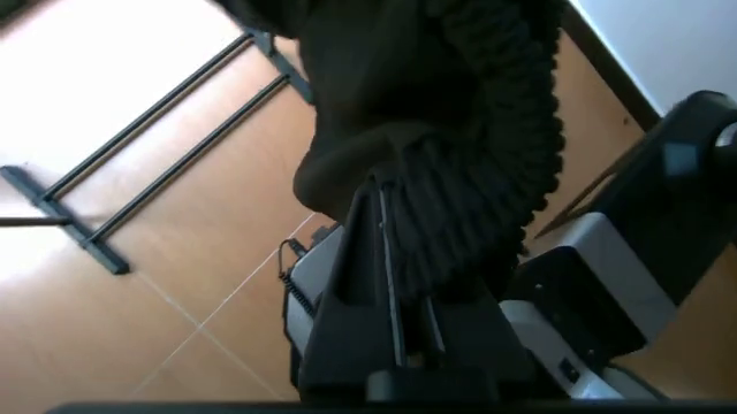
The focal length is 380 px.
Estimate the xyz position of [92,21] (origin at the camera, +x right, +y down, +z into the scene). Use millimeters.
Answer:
(-767, -526, 1047)

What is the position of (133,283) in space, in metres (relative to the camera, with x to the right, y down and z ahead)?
(-0.660, 0.215, 1.059)

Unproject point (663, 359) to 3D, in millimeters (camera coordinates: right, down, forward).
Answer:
(1100, 561, 1377)

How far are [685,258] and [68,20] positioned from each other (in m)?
1.44

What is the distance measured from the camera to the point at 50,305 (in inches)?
39.78

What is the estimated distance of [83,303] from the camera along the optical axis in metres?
1.03

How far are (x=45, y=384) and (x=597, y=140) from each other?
1961 mm

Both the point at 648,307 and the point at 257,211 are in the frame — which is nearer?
the point at 648,307

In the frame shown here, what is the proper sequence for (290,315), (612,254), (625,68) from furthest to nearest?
(625,68) > (290,315) > (612,254)

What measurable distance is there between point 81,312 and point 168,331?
0.23 metres

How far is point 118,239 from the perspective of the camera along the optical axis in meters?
1.05

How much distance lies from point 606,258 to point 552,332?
0.09 metres

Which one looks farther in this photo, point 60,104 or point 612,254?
point 60,104

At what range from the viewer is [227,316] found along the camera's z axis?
1.12m

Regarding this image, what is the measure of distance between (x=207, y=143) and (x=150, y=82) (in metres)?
0.23

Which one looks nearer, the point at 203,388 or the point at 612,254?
the point at 612,254

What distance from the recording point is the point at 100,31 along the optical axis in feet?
3.45

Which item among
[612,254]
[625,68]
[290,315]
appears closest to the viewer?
[612,254]

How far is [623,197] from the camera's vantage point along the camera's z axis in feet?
1.19

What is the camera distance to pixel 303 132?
3.862ft

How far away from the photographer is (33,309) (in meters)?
1.00

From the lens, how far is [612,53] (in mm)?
1389

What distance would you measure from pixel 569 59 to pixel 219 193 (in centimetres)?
137.5
